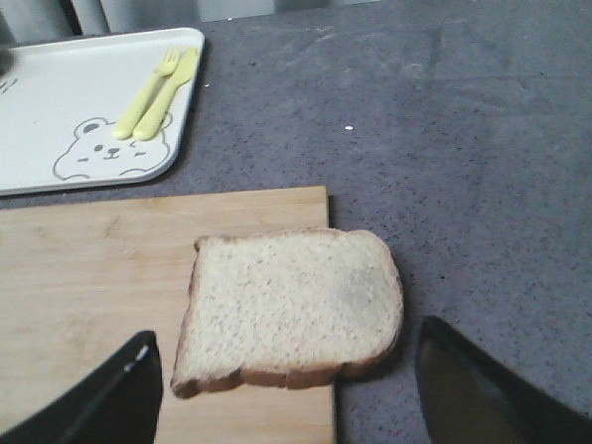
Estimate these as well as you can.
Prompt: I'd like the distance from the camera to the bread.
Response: 30.5 cm.

